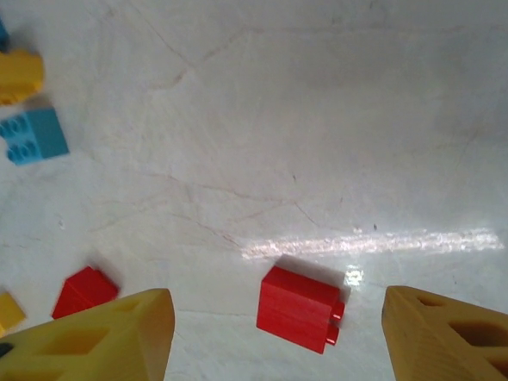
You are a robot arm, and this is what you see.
If the picture were mirrored vertically, on which side of the red lego @ column 301, row 310 would the small blue brick @ column 33, row 136 show up, right or left?
Answer: left
To have a horizontal scan of the image reach the red lego @ column 301, row 310 before the small blue brick @ column 33, row 136, should it begin at the left or right edge?
Answer: right
